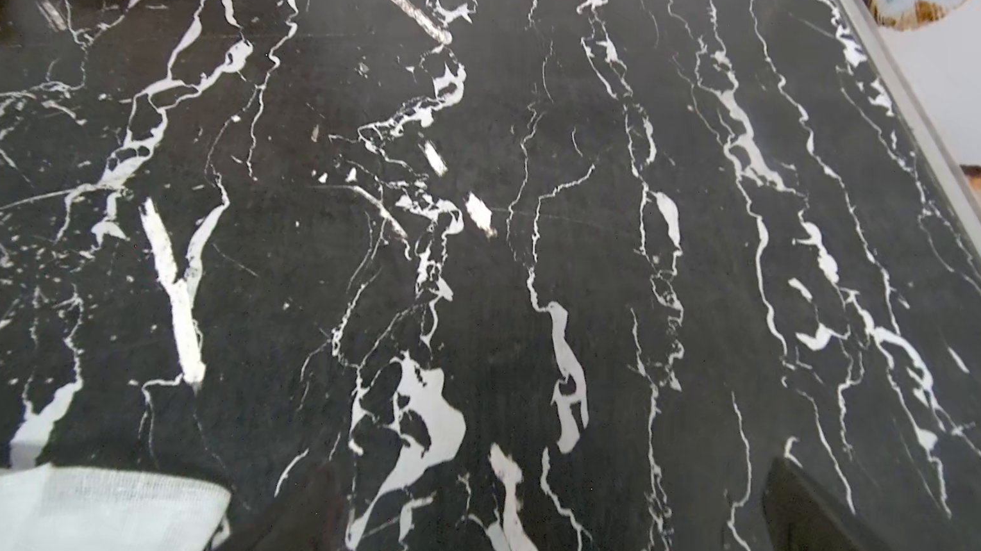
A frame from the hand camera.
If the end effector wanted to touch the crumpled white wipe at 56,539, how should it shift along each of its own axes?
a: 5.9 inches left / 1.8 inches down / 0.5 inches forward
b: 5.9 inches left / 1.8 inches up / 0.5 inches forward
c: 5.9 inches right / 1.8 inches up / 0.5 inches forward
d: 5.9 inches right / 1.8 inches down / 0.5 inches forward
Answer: a
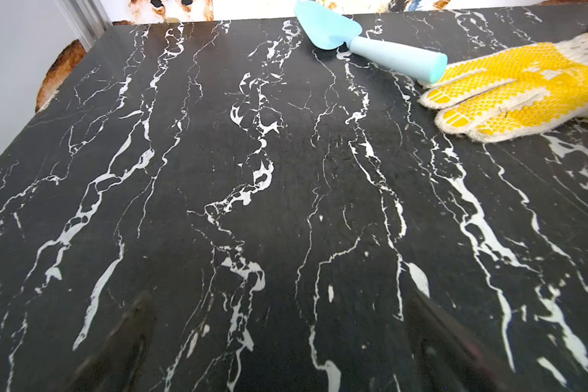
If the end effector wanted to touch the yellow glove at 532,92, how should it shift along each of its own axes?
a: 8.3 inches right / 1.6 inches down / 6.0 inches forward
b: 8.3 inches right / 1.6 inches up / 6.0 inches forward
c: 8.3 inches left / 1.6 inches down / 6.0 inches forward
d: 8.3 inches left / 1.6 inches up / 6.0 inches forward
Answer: b
